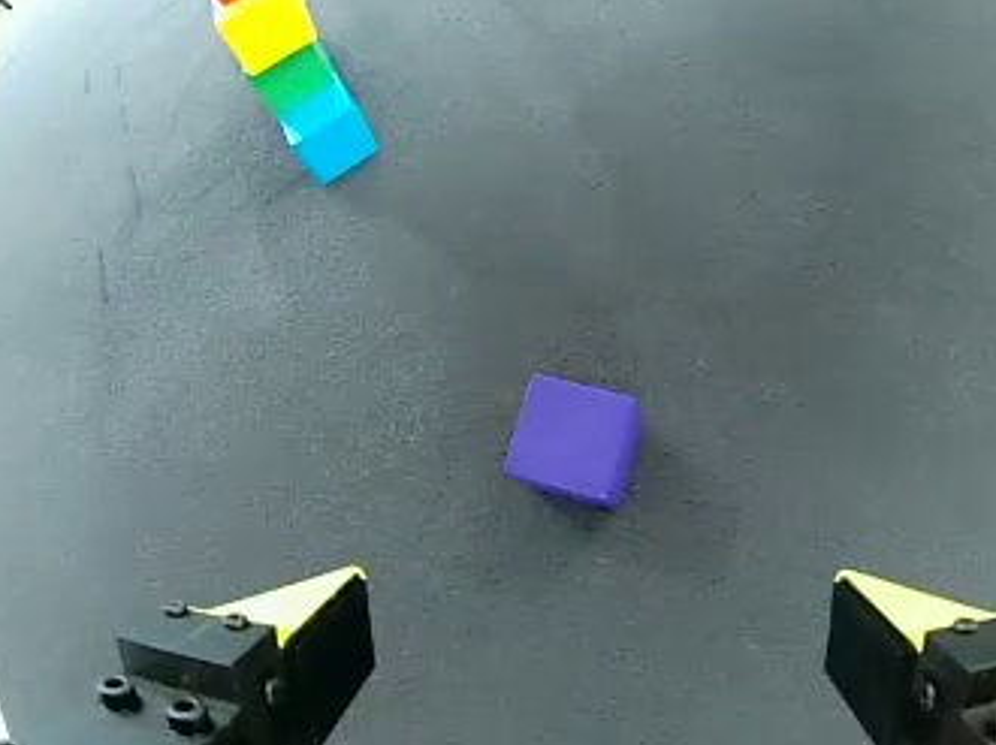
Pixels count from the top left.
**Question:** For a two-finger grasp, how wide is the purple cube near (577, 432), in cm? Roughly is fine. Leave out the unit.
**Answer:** 3

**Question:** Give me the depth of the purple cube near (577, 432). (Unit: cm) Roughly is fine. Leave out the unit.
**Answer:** 17

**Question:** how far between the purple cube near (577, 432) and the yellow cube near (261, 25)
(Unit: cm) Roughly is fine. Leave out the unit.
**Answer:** 18

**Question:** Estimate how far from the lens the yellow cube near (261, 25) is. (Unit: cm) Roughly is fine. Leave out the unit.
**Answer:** 18

